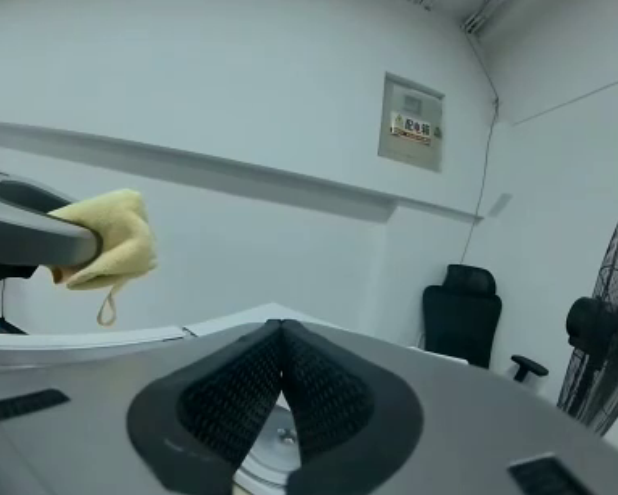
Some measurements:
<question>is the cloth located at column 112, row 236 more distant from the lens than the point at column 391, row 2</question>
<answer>no</answer>
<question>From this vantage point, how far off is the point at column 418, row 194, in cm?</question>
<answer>136.2 centimetres</answer>
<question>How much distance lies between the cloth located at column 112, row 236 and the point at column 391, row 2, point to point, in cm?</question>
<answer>213.7 centimetres</answer>
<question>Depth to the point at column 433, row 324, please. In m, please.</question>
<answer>1.407 metres</answer>
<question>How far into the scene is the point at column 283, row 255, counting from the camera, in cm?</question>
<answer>134.4 centimetres</answer>
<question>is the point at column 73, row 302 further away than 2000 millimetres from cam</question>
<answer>no</answer>
